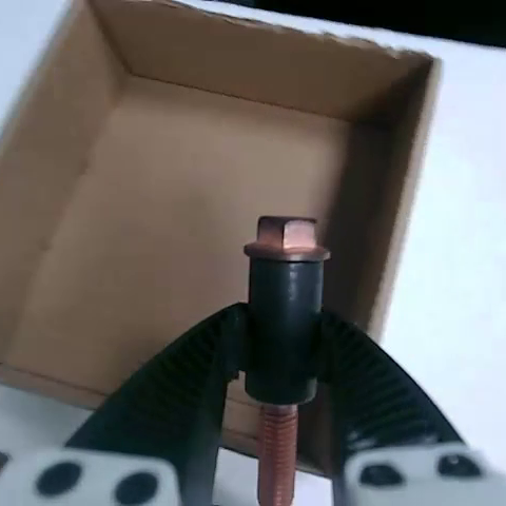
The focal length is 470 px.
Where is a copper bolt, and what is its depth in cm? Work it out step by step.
Position in the image: (276, 464)
Edges: (260, 454), (295, 456)
Apparent size = sqrt((295 - 260)^2 + (456 - 454)^2) = 35 px
Real size ≈ 1.0 cm
Distance from the camera = focal length * real size / apparent size = 470 * 1.0 / 35 = 13.4 cm
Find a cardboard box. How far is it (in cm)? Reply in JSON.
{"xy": [169, 123], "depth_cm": 23.5}
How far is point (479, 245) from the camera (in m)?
0.210
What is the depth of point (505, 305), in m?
0.201
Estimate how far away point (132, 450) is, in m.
0.081
